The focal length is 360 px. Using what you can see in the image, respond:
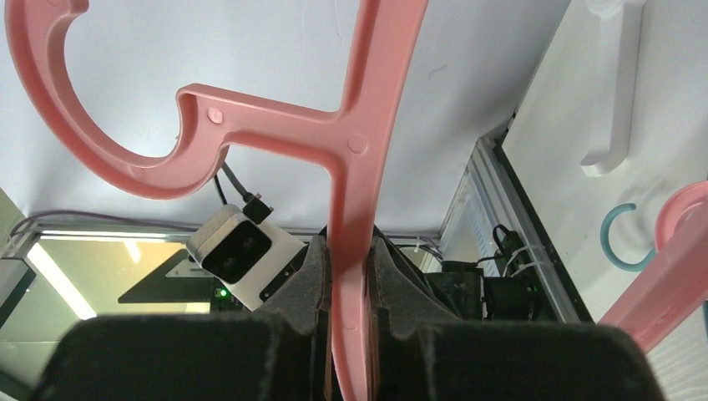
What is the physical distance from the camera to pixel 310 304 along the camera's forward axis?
0.262 feet

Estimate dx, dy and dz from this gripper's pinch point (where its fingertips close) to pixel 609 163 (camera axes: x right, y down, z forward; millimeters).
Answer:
(244, -53, 194)

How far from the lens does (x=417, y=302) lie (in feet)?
0.268

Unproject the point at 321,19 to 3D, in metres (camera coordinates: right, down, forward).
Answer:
(-0.052, -0.261, 0.516)

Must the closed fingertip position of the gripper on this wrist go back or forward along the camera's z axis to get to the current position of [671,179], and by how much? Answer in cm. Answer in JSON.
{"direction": "forward", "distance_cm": 14.9}

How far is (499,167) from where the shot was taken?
23.81 inches

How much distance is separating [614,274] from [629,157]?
0.378ft

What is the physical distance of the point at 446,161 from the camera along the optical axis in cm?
71.5

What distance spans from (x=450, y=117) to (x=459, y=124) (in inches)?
0.95

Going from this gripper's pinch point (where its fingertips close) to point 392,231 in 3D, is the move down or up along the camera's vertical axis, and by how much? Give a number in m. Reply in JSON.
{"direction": "down", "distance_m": 0.057}

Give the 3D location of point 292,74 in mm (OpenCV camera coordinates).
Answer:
(-103, -201, 573)

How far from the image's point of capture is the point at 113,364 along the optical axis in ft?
0.102

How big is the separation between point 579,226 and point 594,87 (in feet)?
0.507

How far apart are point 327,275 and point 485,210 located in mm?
563

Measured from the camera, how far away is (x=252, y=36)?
1.733 feet

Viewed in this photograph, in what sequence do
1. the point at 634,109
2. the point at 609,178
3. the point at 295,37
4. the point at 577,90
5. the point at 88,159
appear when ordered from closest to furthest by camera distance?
1. the point at 88,159
2. the point at 634,109
3. the point at 609,178
4. the point at 577,90
5. the point at 295,37

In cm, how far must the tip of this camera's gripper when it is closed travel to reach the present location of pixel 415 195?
64.3

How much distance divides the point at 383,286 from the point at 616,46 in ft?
1.268

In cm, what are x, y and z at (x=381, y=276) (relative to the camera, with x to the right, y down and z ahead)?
(0.7, 2.1, 9.8)

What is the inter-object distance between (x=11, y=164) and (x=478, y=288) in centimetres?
85.8

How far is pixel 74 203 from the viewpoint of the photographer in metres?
0.756

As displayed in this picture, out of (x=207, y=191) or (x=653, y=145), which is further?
(x=207, y=191)

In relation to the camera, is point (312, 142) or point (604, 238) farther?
point (604, 238)

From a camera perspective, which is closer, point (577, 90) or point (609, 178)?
point (609, 178)

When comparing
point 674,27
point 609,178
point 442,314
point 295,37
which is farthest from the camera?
point 295,37

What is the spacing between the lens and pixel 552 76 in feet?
1.526

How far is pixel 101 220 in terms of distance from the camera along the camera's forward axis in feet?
2.593
